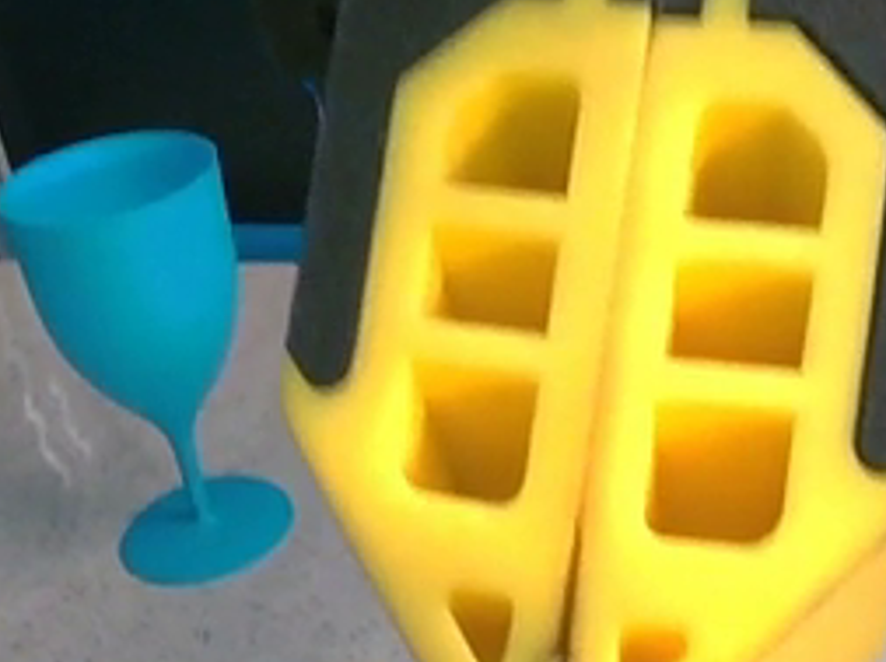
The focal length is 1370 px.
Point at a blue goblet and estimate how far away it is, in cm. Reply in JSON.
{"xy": [113, 222], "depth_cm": 47.1}
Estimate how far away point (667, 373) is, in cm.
10.0
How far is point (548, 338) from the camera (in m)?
0.10
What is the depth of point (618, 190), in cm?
10.4
